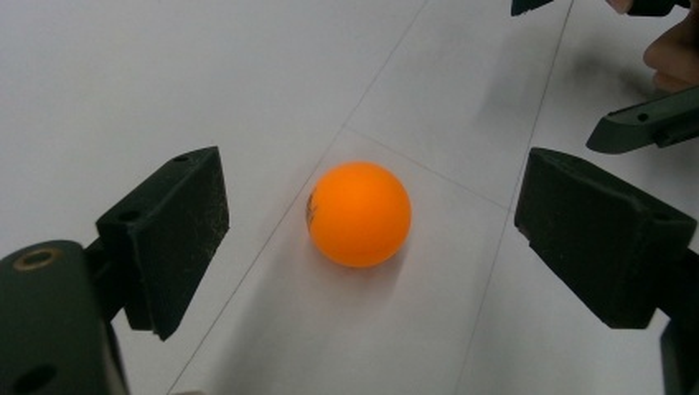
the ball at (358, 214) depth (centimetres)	12.1
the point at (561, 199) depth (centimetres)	8.2
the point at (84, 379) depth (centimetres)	4.2
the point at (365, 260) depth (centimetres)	12.8
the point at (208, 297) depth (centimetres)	13.6
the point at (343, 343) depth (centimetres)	13.6
